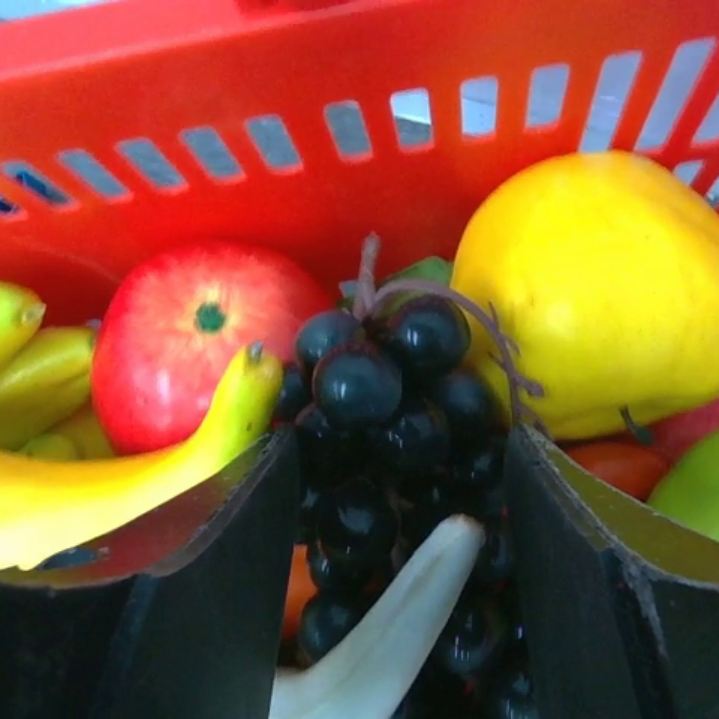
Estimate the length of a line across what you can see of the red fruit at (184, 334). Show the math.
True span: about 6.7 cm
Endpoints: (92, 403), (288, 259)
Span in pixels = sqrt((288 - 92)^2 + (403 - 259)^2) = 243 px
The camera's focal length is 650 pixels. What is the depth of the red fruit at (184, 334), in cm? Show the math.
Distance = focal length * true span / span in pixels = 650 * 6.7 / 243 = 17.9 cm
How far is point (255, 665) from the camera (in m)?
0.097
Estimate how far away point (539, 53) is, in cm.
13.4
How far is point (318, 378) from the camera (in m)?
0.132
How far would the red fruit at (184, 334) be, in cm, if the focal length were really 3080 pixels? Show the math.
Distance = focal length * true span / span in pixels = 3080 * 6.7 / 243 = 84.9 cm
